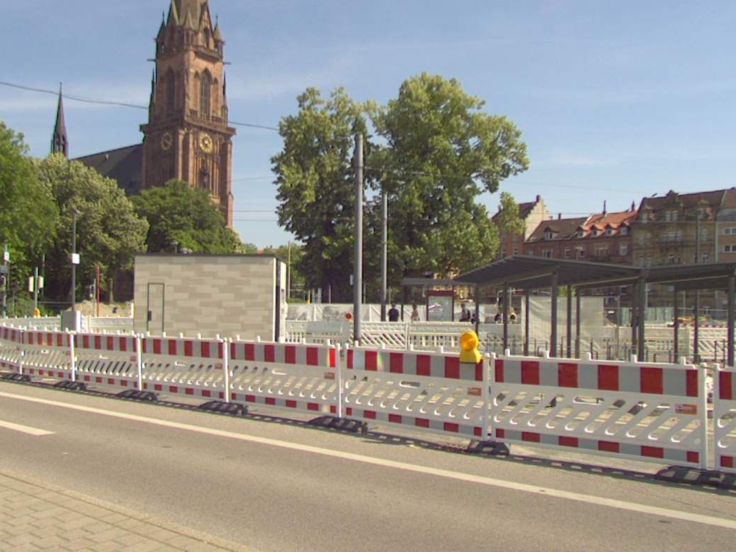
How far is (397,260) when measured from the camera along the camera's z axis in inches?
2175

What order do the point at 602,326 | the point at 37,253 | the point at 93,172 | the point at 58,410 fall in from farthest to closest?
the point at 93,172
the point at 37,253
the point at 602,326
the point at 58,410

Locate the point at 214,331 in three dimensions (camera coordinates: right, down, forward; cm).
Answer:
(-391, 138, 1768)

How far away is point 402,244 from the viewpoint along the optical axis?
5667 cm

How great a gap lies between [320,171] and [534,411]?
47.3 metres

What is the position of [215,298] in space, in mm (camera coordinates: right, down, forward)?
(-3916, 573, 17716)

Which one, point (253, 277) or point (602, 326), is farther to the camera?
point (602, 326)

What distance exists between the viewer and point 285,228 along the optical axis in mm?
59358

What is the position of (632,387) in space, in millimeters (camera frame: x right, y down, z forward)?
(2578, 1064, 7273)

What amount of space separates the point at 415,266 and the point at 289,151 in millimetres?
17032

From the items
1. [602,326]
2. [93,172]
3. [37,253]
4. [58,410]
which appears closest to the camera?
[58,410]

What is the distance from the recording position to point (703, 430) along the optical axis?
31.9 ft

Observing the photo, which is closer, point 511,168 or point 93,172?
point 511,168

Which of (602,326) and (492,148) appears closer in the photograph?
(602,326)

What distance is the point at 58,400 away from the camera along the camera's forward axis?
11.2 m

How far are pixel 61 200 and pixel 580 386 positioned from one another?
67.7 meters

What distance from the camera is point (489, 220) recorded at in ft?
196

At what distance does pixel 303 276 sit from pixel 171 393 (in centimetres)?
5033

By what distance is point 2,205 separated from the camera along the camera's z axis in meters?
59.4

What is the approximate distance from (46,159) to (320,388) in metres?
63.8

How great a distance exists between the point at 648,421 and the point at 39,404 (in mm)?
9106

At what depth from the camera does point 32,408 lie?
10109 millimetres

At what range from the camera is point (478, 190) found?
56.0 meters
